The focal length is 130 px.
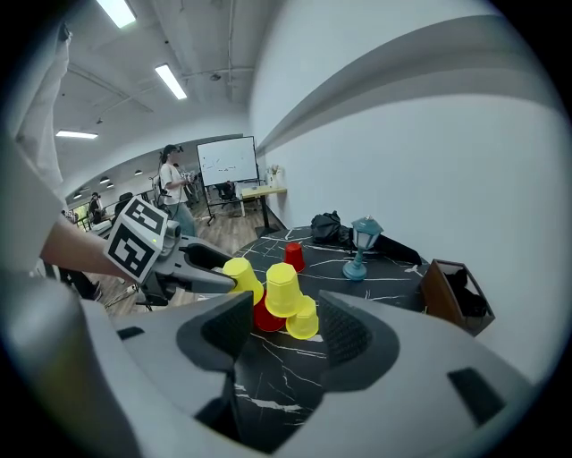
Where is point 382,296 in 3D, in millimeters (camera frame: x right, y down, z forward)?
(262, 186, 293)

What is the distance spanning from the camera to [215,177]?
2492 mm

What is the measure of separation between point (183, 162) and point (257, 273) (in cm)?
479.4

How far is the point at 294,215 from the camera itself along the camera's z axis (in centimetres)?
174.0

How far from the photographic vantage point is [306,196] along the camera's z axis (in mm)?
1325

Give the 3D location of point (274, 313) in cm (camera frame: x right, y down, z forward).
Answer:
(-1.9, 15.2, 21.3)

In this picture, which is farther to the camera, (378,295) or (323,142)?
(323,142)

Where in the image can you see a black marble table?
(295, 385)

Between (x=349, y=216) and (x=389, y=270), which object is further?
(x=349, y=216)

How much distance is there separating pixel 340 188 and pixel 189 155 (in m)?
4.62

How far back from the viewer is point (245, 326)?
82 millimetres

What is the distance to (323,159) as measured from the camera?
0.93m

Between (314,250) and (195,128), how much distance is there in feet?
13.66

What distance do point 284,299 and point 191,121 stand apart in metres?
4.39

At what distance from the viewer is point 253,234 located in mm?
2186

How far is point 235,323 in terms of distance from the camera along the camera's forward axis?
7.2cm

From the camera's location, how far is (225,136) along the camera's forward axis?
2984 millimetres

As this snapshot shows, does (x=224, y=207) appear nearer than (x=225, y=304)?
No
